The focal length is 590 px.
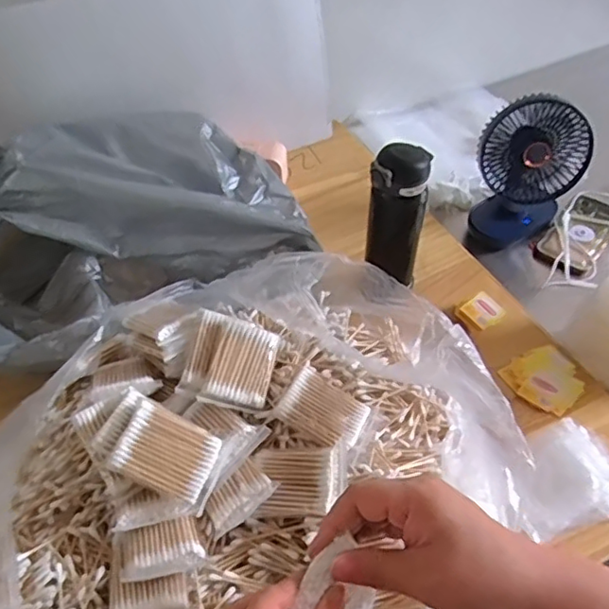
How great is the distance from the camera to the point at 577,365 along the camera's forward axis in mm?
707

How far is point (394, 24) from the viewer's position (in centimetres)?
118.2

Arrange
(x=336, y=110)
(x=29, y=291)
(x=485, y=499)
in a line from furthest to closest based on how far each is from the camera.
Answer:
(x=336, y=110)
(x=29, y=291)
(x=485, y=499)

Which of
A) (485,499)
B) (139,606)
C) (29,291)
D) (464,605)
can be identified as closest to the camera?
(464,605)

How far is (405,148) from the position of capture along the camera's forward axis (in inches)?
25.32

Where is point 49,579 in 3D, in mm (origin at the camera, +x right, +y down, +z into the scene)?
(-190, 205, 444)

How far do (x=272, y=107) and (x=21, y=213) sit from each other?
400mm

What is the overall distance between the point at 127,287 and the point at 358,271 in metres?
0.326

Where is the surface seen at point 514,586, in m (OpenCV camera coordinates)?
(0.113, 0.152, 0.320)

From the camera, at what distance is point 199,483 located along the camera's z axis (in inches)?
18.25

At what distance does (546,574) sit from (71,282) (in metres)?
0.601

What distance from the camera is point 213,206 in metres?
0.717

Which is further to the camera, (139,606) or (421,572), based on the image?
(139,606)

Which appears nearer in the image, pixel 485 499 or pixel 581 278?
pixel 485 499

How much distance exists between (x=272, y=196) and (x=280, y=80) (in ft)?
0.767

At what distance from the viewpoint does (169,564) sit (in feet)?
1.456

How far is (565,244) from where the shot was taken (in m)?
0.900

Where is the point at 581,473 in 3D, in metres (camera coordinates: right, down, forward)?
(0.277, 0.169, 0.596)

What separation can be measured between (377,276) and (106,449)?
0.279m

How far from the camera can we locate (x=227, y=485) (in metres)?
0.485

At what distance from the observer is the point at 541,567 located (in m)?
0.326

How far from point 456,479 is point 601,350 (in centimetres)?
30.2

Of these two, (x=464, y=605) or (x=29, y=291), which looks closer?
(x=464, y=605)
